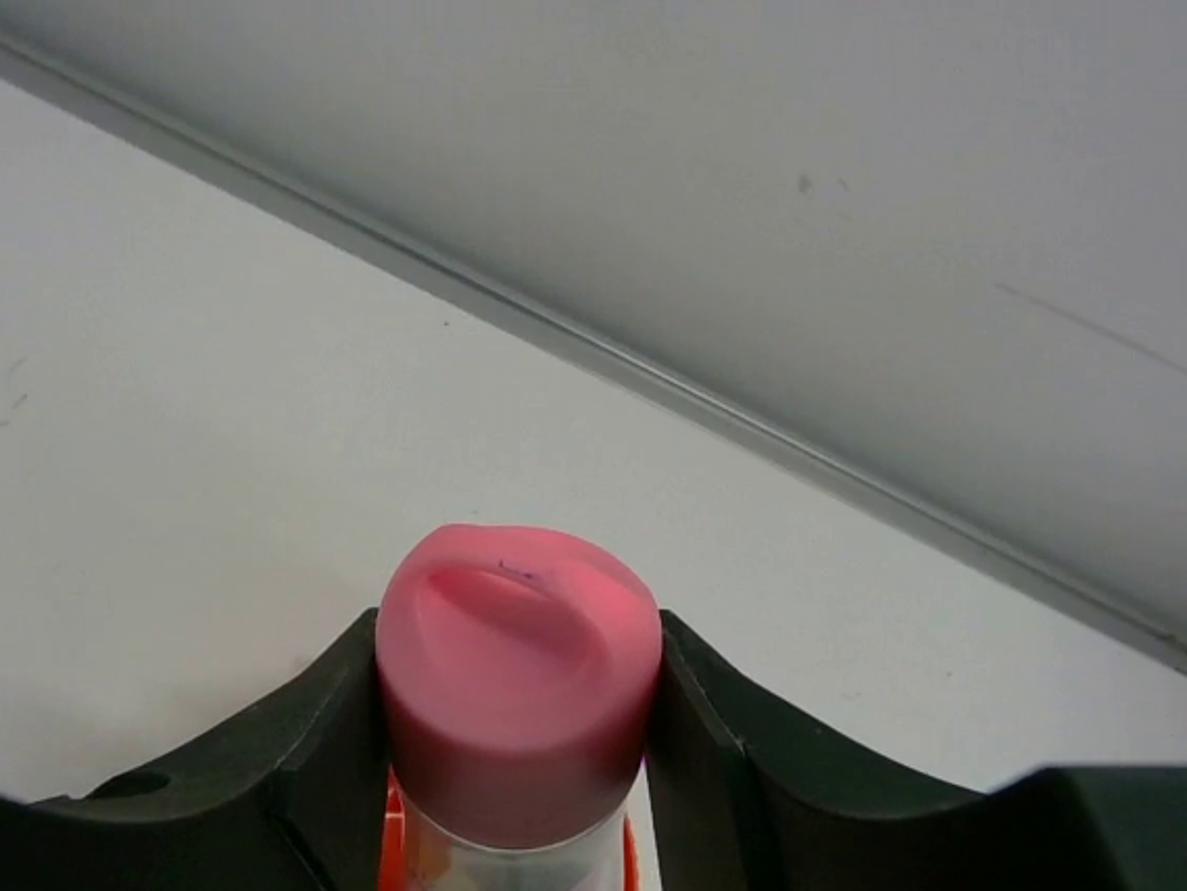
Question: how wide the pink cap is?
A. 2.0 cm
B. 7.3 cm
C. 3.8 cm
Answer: C

